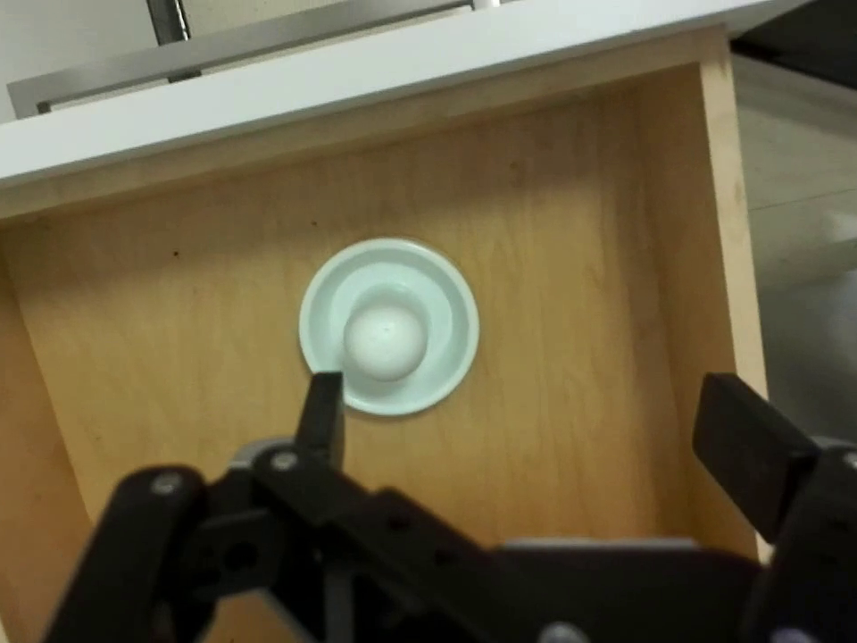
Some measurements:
Prompt: If we cropped this photo down to only its right half, would the part of the wooden drawer near (79, 297) still be in it?
Response: no

Prompt: If you pull the wooden drawer near (79, 297) toward the centre of the photo, on which side of it are you, left or right?
Response: right

